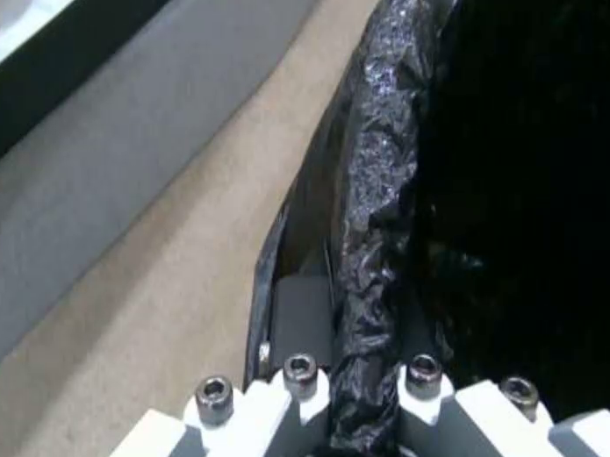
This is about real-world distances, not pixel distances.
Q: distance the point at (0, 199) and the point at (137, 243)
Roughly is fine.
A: approx. 18cm
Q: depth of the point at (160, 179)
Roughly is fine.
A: approx. 66cm
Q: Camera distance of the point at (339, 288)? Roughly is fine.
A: approx. 10cm
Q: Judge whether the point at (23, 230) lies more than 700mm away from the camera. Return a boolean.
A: false
